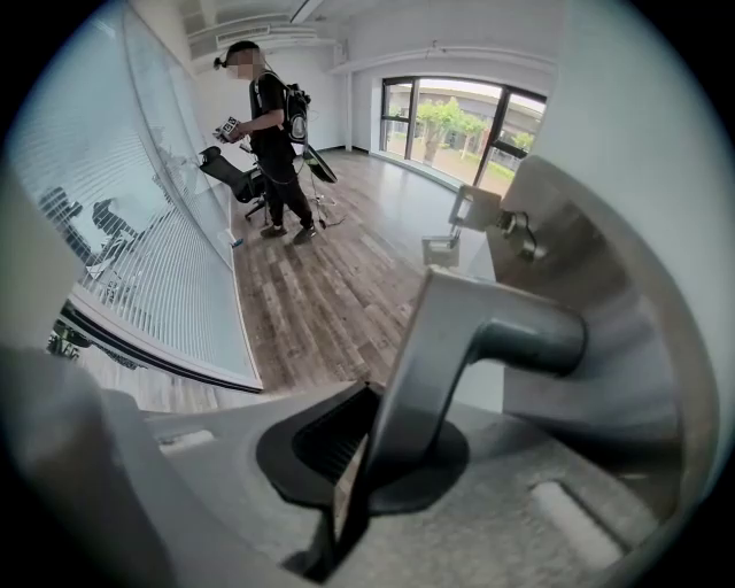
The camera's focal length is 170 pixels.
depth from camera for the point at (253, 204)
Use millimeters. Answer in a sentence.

The camera is separated from the point at (253, 204) by 2044 mm.

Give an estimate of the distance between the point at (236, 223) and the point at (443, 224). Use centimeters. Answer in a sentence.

Measured point to point, the point at (236, 223) and the point at (443, 224) are 254.1 cm apart.

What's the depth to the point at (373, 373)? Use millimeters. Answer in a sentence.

In this image, the depth of the point at (373, 373) is roughly 965 mm.

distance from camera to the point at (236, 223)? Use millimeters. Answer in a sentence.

In camera coordinates, the point at (236, 223) has a depth of 1785 mm.

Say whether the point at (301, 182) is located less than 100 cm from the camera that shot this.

no

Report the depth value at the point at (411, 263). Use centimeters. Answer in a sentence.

The camera is separated from the point at (411, 263) by 146.1 cm.

